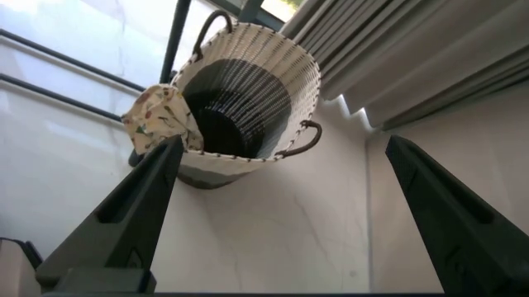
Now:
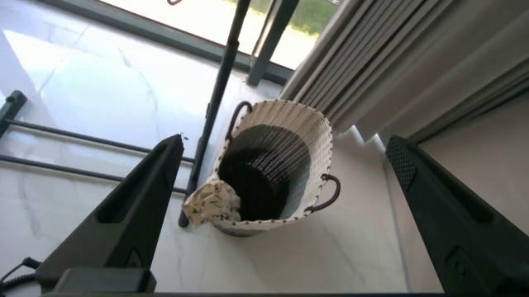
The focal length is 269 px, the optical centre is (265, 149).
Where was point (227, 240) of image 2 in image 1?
[184, 190]
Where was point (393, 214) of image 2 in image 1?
[366, 193]
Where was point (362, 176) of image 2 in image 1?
[342, 150]
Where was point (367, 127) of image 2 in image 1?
[356, 98]
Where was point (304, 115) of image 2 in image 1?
[292, 57]
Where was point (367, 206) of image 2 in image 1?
[342, 181]
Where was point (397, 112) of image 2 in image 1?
[390, 86]
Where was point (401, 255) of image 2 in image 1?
[368, 235]
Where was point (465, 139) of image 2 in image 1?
[455, 122]
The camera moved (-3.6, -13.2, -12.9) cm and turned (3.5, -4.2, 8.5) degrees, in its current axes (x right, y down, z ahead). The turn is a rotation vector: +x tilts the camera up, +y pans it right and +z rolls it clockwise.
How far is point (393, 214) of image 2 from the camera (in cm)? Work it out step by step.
In image 1: (366, 193)
Lens distortion: small
Without the rotation = (366, 193) rotated by (-3.5, 4.2, -8.5) degrees = (397, 194)
Parallax in y = 194 - 214 = -20 px
Pixels from centre = 194 - 149 = 45 px
Depth = (focal length · move down - pixels from centre · move ahead) / parallax = (269 · (-13.2) - 45 · (-12.9)) / (-20) = (-3550.8 - (-580.5)) / (-20) = -2970.3 / (-20) = 148.5 cm
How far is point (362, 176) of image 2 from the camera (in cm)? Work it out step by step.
In image 1: (342, 150)
Lens distortion: small
Without the rotation = (342, 150) rotated by (-3.5, 4.2, -8.5) degrees = (364, 153)
Parallax in y = 153 - 176 = -23 px
Pixels from centre = 153 - 149 = 4 px
Depth = (focal length · move down - pixels from centre · move ahead) / parallax = (269 · (-13.2) - 4 · (-12.9)) / (-23) = (-3550.8 - (-51.6)) / (-23) = -3499.2 / (-23) = 152.1 cm
